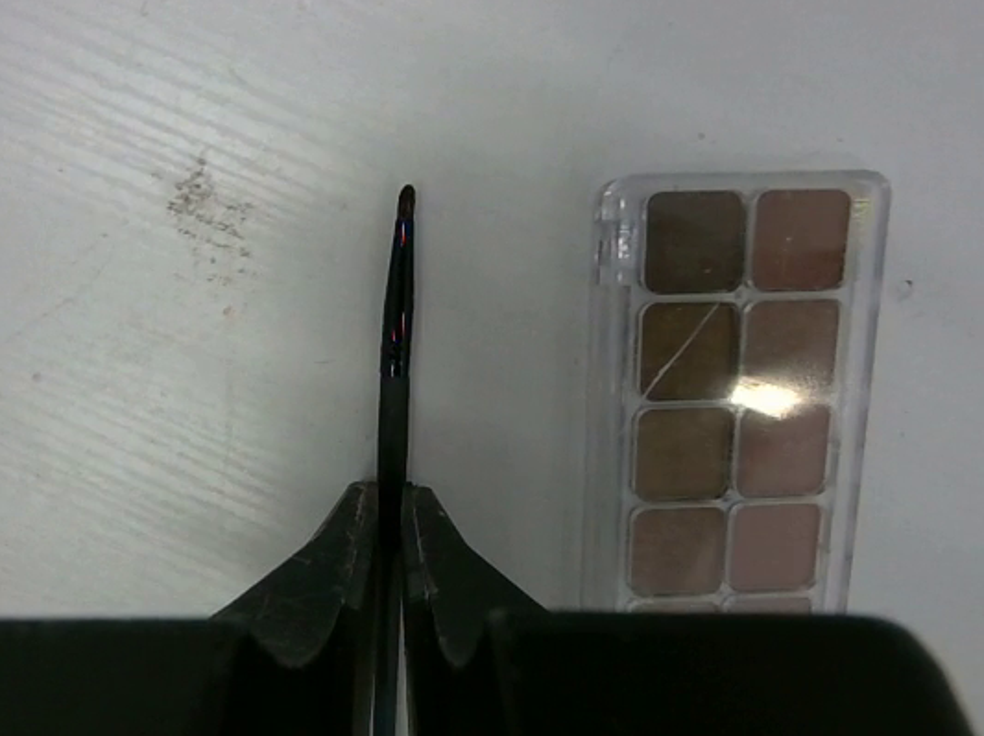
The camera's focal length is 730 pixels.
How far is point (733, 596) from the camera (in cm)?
15.4
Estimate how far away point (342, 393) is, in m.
0.145
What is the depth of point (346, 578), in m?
0.095
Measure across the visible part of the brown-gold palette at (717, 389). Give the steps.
Physical size ~ 5.8 cm
Opposite edges: (593, 385), (866, 395)
Size in the image = sqrt((866 - 593)**2 + (395 - 385)**2) = 273 px
